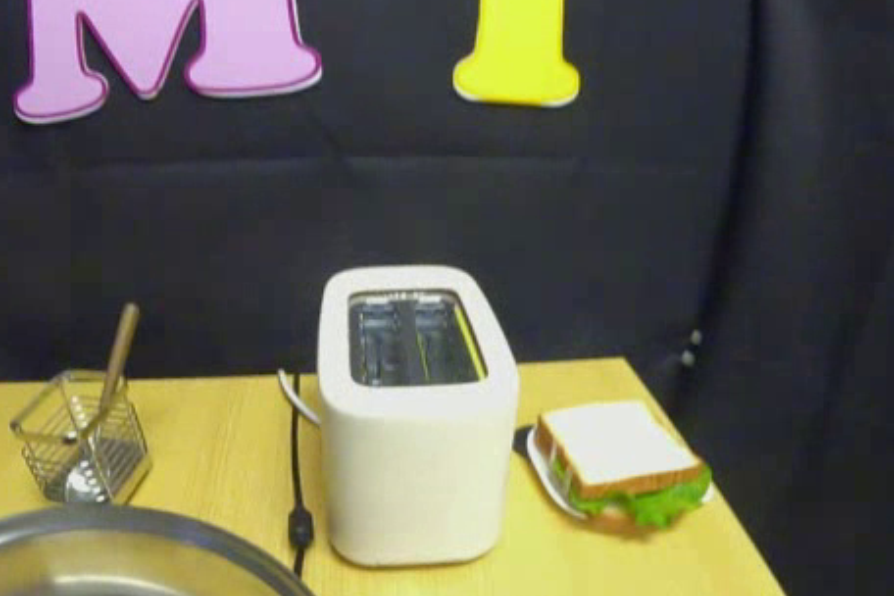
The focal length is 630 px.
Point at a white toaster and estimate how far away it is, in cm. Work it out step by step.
Pixel: (414, 418)
Endpoints: (318, 416), (516, 416)
Apparent span = 516 − 318 = 198 px
Actual span ≈ 11.5 cm
Distance from the camera = focal length × actual span / apparent span = 630 × 11.5 / 198 = 36.6 cm
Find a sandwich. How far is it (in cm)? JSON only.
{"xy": [618, 457], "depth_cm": 43.5}
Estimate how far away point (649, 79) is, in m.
0.69
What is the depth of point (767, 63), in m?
0.66
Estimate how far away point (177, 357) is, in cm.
81.8
